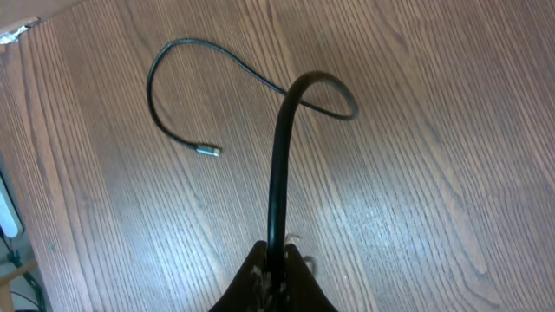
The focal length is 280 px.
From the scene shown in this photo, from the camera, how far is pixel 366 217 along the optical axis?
31.8 centimetres

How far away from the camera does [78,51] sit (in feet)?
1.224

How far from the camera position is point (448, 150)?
0.995ft

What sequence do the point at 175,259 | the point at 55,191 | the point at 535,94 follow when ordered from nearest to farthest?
1. the point at 535,94
2. the point at 175,259
3. the point at 55,191

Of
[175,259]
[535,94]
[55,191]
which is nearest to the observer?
[535,94]

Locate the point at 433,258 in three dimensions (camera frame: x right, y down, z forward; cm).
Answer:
(17.1, 11.3, 30.8)

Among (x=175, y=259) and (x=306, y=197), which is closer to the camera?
(x=306, y=197)

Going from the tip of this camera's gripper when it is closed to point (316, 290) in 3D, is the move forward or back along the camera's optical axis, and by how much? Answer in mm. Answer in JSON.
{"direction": "back", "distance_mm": 33}

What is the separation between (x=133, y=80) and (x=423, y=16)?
354 mm

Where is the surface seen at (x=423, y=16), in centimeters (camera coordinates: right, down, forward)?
(15.8, -15.3, 30.4)

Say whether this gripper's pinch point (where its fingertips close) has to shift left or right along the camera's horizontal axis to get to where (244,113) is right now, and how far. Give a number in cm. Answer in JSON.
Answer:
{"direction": "left", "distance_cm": 3.9}

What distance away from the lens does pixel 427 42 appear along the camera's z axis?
30.4cm

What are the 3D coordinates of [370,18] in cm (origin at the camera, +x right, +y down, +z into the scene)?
(10.3, -15.4, 31.3)

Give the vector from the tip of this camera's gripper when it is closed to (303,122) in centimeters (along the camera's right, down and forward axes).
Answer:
(3.0, -7.3, 23.2)

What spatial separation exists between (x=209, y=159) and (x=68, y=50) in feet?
0.813

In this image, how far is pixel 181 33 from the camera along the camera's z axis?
349 millimetres

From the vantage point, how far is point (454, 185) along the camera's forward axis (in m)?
0.303

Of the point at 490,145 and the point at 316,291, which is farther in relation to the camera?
the point at 490,145

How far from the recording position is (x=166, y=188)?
0.358 metres

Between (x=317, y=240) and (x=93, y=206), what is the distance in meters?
0.301

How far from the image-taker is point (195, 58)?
1.137ft

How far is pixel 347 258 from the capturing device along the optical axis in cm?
32.3

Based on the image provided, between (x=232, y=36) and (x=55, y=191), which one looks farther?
(x=55, y=191)

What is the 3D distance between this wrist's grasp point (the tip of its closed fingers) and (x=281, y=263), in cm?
1.3

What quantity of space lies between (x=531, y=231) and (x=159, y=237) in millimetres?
423

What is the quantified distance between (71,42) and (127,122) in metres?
0.137

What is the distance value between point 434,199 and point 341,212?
4.02 inches
